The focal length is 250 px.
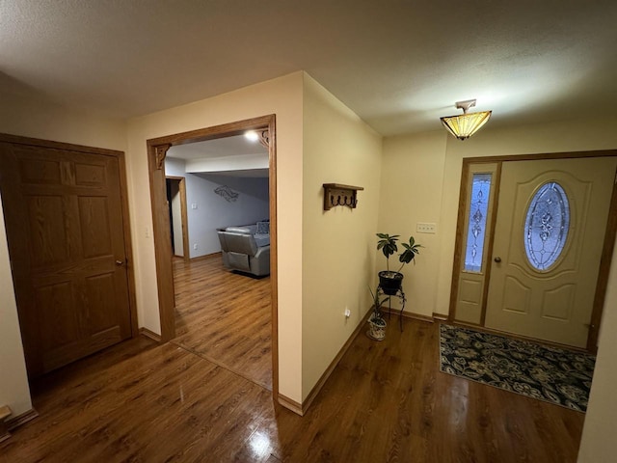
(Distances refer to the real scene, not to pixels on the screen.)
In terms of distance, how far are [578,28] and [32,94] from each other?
3376mm

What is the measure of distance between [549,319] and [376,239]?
2000mm

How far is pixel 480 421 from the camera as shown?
1.80 metres

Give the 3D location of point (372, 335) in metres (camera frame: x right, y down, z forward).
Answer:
(0.72, 1.16, 2.81)

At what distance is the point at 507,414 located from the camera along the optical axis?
1853mm

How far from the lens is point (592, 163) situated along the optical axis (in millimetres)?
2449

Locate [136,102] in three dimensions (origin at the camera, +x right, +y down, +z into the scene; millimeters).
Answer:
(-1412, -1056, 2066)

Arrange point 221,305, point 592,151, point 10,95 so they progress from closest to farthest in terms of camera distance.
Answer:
point 10,95 → point 592,151 → point 221,305

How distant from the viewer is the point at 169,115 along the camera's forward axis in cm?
222

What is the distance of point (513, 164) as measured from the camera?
273 centimetres

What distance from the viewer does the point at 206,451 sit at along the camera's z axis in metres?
1.55

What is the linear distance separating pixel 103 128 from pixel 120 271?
4.64ft

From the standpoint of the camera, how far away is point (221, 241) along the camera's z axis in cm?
502

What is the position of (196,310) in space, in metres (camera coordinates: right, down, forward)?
(-1.55, 1.08, 3.46)

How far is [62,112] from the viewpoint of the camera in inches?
84.2

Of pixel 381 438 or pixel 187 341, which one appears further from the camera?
pixel 187 341

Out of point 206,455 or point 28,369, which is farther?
point 28,369

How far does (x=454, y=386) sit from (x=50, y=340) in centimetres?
349

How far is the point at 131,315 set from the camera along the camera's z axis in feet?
9.00

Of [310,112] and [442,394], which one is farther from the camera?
[442,394]

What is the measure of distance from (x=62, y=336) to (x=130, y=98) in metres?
2.15

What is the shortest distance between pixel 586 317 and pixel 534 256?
0.74 meters

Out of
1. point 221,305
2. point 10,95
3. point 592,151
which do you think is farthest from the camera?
point 221,305
